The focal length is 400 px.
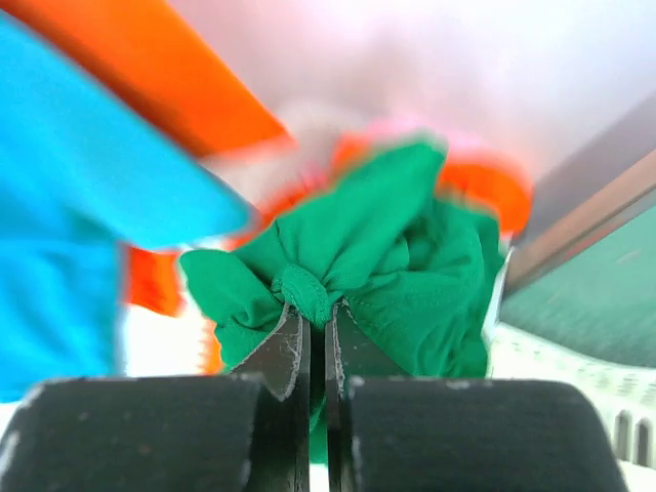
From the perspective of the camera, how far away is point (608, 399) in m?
0.43

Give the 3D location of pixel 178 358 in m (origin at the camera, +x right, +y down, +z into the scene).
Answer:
(-0.158, 0.119, 0.427)

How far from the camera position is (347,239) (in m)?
0.15

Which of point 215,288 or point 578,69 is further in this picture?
point 578,69

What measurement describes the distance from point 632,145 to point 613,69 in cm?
8.0

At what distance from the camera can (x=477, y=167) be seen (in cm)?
39.3

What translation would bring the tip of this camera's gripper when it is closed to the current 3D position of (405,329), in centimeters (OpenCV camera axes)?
(3.2, 1.1, 0.4)

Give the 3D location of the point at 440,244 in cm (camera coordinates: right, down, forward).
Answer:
(5.2, -0.1, 18.4)

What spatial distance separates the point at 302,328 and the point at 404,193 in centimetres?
7.7

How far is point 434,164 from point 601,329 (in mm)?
350

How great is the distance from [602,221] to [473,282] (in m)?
0.20

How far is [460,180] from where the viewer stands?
0.39m

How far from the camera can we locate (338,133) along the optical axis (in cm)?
42.4

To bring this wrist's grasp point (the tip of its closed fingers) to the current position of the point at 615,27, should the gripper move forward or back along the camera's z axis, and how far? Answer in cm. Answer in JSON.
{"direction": "forward", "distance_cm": 11.6}

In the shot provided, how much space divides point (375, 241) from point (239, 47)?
0.34 metres

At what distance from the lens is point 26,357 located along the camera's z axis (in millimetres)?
402

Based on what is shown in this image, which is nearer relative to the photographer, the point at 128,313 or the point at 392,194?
the point at 392,194

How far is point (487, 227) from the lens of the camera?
206 millimetres

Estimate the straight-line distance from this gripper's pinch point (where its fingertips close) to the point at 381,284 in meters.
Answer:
0.02

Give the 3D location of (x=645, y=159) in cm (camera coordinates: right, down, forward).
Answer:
(22.2, -6.1, 27.5)

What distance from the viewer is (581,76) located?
301 millimetres

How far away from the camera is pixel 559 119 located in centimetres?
34.2

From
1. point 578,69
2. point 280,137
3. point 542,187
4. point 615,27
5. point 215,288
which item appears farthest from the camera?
point 542,187

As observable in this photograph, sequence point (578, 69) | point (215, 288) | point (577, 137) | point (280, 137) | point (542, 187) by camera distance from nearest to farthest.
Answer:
point (215, 288)
point (280, 137)
point (578, 69)
point (577, 137)
point (542, 187)

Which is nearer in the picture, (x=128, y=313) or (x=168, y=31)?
(x=168, y=31)

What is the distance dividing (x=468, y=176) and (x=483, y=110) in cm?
6.3

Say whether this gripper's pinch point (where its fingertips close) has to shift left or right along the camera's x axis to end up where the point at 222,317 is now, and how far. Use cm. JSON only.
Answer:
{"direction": "left", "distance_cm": 3.5}
